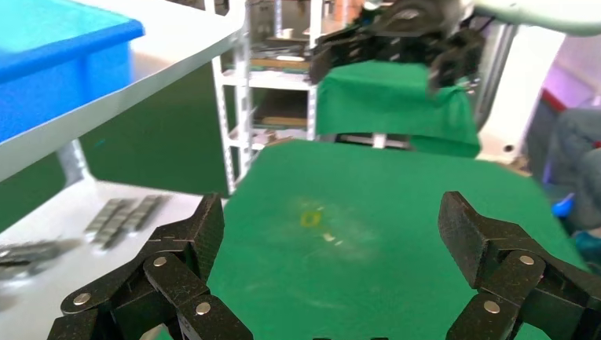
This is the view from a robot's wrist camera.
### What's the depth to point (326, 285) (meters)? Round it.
0.48

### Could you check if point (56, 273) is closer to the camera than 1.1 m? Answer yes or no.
Yes

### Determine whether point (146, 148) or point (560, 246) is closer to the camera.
point (560, 246)

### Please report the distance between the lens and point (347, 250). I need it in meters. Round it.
0.54

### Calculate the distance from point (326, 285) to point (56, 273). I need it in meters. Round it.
0.52

